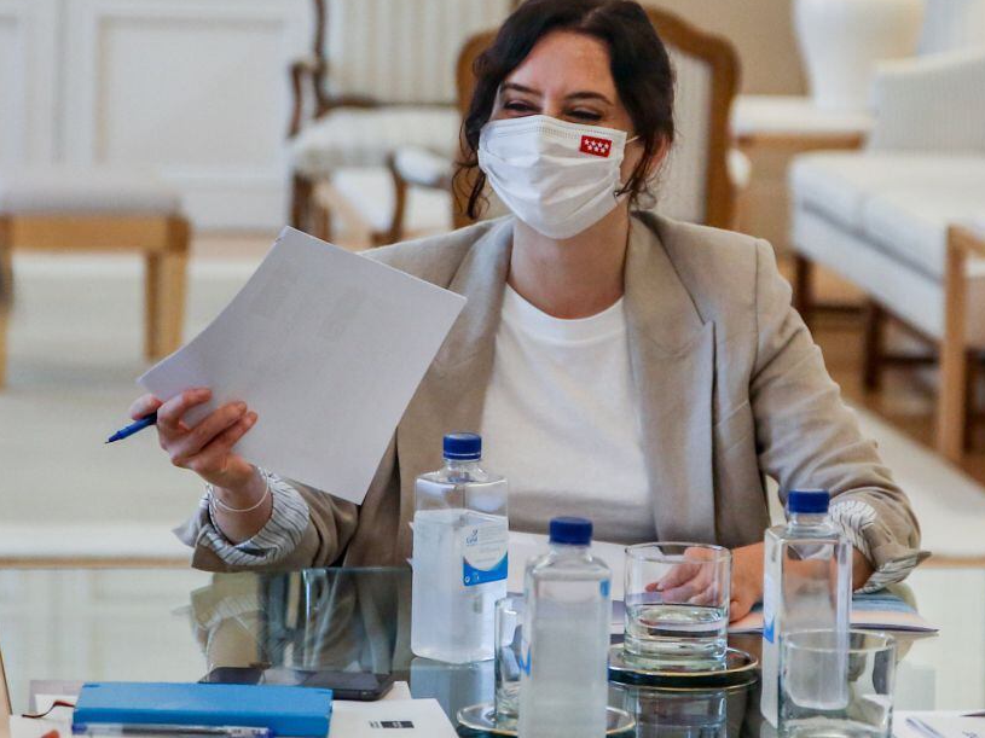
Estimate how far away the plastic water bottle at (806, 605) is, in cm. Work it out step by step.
Opposite edges: (813, 488), (810, 706)
Real span ≈ 18.0 cm
Apparent span = √((813 - 810)² + (706 - 488)²) = 218 px
Focal length ≈ 3880 px
Distance = focal length × real span / apparent span = 3880 × 18.0 / 218 = 320.4 cm
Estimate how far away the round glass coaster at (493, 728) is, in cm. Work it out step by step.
Opposite edges: (456, 720), (635, 720)
Real span ≈ 14.8 cm
Apparent span = 635 - 456 = 179 px
Distance = focal length × real span / apparent span = 3880 × 14.8 / 179 = 320.8 cm
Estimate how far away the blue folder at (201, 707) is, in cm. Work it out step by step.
Opposite edges: (75, 707), (331, 713)
Real span ≈ 20.7 cm
Apparent span = √((331 - 75)² + (713 - 707)²) = 256 px
Distance = focal length × real span / apparent span = 3880 × 20.7 / 256 = 313.7 cm
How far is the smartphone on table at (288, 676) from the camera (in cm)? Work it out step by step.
Opposite edges: (206, 675), (391, 689)
Real span ≈ 15.6 cm
Apparent span = √((391 - 206)² + (689 - 675)²) = 186 px
Distance = focal length × real span / apparent span = 3880 × 15.6 / 186 = 325.4 cm
